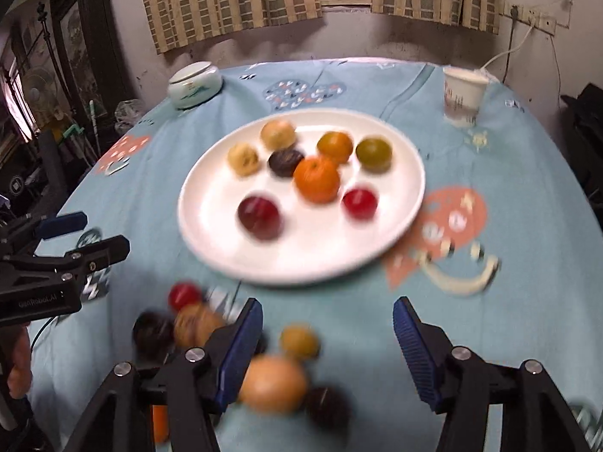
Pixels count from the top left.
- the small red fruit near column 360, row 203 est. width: 3.1 cm
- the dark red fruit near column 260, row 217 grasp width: 3.5 cm
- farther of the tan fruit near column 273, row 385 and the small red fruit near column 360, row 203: the small red fruit
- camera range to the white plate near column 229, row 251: 23.2 cm
